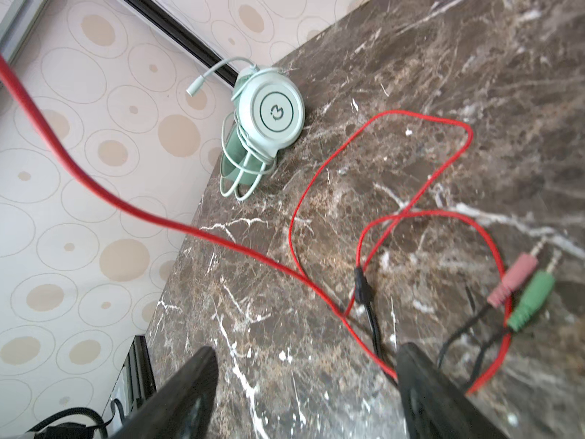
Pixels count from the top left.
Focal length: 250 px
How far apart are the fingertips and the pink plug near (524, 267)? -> ~138 millimetres.
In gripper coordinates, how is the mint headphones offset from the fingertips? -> 53 millimetres left, then 50 millimetres up, then 318 millimetres forward.
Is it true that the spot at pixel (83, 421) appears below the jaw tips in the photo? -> Yep.
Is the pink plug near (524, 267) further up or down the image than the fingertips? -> Up.
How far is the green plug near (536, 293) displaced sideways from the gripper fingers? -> 128 millimetres right.
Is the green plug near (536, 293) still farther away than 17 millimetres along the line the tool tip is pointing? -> Yep.
